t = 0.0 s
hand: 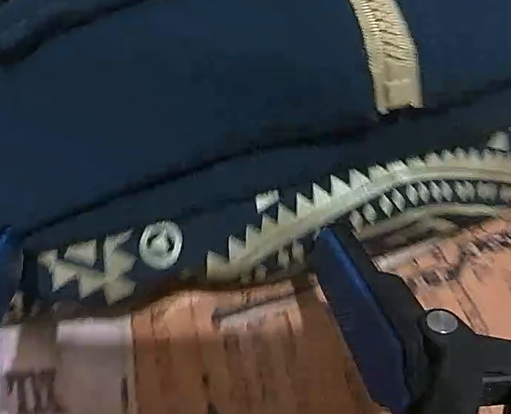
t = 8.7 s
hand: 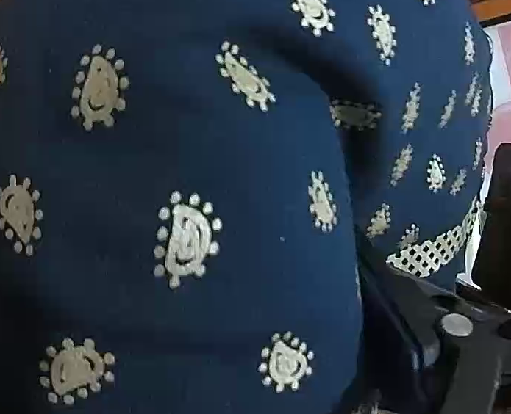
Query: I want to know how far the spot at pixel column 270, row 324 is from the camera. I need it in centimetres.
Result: Maybe 7.0 centimetres.
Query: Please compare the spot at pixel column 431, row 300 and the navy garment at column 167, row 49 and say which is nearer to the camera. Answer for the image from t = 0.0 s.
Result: Going with the navy garment at column 167, row 49.
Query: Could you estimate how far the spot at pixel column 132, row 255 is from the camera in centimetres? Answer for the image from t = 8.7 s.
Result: I'd say 6.4 centimetres.
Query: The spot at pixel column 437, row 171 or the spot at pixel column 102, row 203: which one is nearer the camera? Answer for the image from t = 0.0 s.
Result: The spot at pixel column 102, row 203 is closest.
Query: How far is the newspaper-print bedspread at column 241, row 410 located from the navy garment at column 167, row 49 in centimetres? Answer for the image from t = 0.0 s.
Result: Around 10.9 centimetres, point to point.
